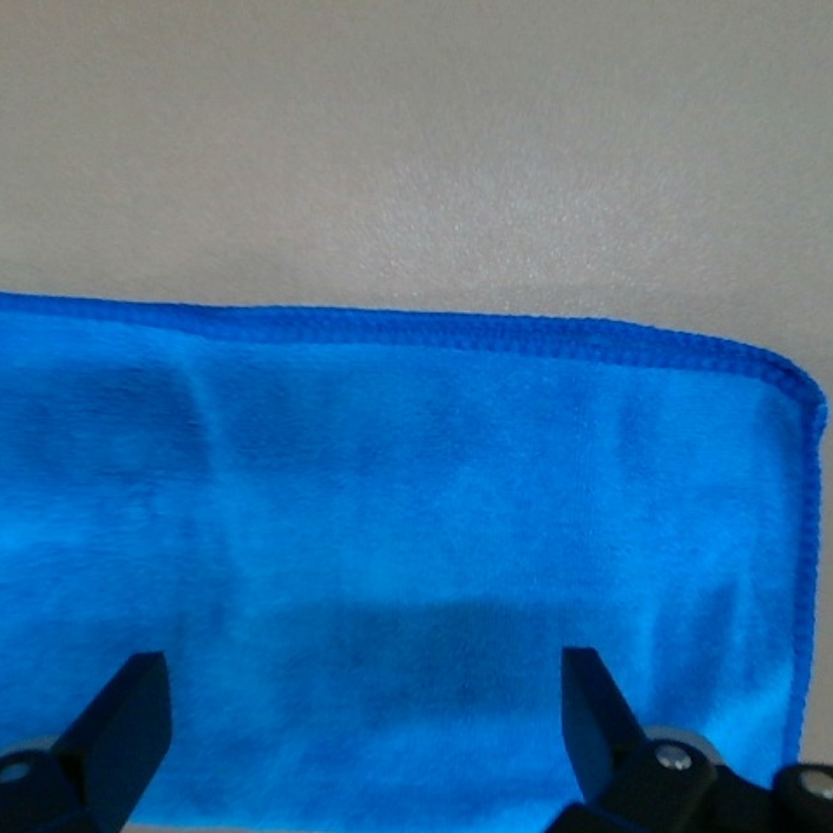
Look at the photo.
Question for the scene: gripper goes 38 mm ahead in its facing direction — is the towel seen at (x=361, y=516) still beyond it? No.
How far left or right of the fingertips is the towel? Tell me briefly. 2 mm to the left, roughly.
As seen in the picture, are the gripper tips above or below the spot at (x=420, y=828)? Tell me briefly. The gripper tips appear above the spot at (x=420, y=828) in the picture.
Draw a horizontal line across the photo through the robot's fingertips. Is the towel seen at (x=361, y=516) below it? No.
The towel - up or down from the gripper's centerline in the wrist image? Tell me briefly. Up.
